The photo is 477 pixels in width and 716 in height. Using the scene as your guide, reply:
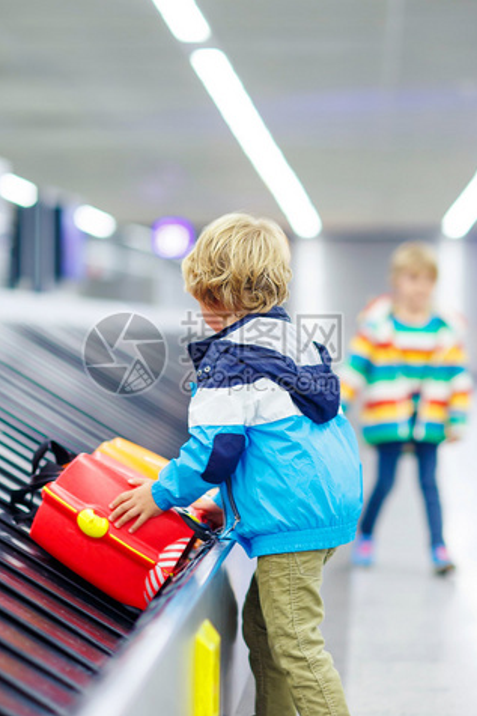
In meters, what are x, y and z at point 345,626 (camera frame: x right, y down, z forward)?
(0.42, 1.07, 3.74)

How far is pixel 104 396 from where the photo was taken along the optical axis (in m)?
4.68

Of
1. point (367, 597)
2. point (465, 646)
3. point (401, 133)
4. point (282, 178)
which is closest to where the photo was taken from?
point (465, 646)

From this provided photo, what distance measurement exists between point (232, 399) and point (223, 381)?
5 cm

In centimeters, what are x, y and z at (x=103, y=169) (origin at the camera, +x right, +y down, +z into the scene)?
(-215, -299, 1475)

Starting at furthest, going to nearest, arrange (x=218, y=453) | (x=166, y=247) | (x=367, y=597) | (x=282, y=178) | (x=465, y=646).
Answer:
1. (x=166, y=247)
2. (x=282, y=178)
3. (x=367, y=597)
4. (x=465, y=646)
5. (x=218, y=453)

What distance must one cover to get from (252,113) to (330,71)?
180 cm

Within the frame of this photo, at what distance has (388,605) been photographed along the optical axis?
4.03 m

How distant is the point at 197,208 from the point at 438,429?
15531mm

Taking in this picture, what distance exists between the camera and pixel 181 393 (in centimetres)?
601

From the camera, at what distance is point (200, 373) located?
6.79 ft

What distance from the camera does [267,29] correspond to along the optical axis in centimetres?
755

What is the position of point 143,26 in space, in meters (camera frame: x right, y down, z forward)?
(-0.77, -2.69, 7.54)

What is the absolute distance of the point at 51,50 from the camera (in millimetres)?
8342

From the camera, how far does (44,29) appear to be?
25.3 ft

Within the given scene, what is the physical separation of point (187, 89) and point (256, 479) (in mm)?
8208

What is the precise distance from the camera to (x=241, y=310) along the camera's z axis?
2.21 meters

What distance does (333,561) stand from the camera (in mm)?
4884

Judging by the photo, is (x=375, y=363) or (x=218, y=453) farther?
(x=375, y=363)

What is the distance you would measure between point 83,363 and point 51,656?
3370mm

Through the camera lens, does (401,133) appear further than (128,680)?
Yes

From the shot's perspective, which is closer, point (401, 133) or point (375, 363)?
point (375, 363)

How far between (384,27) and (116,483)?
608 cm
